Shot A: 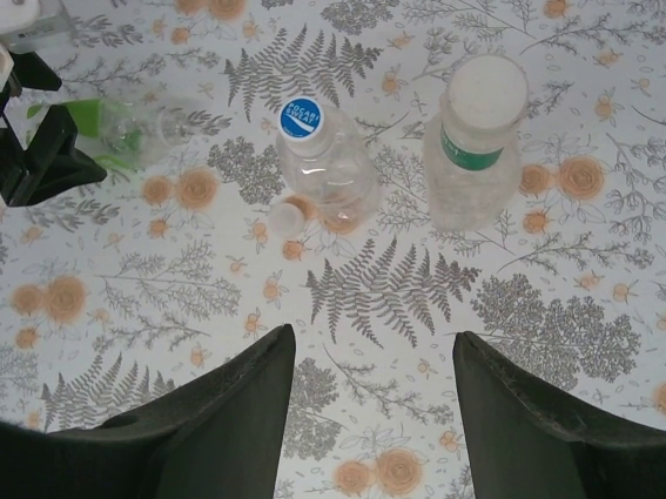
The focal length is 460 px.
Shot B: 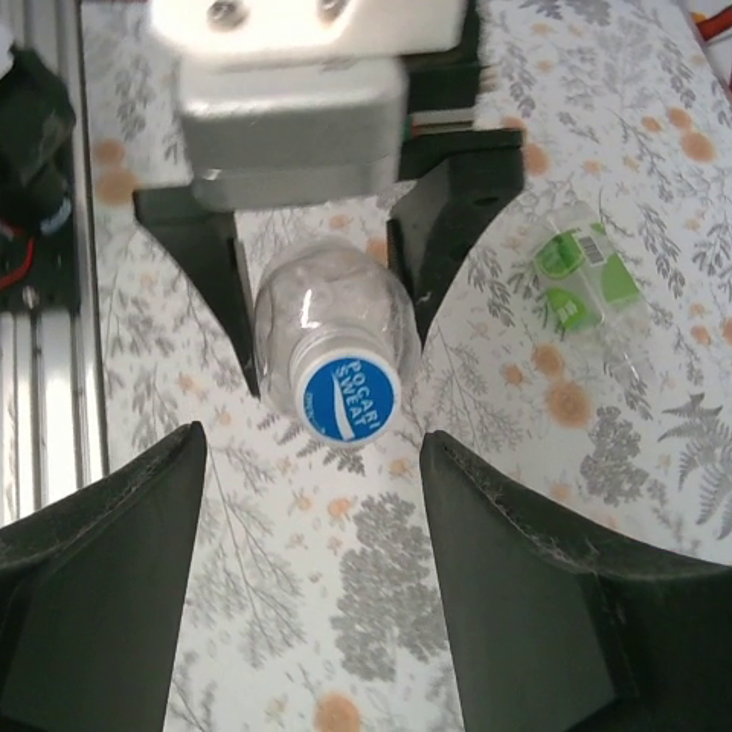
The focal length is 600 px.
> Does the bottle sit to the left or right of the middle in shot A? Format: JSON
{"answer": "right"}
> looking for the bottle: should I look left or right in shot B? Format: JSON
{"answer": "right"}
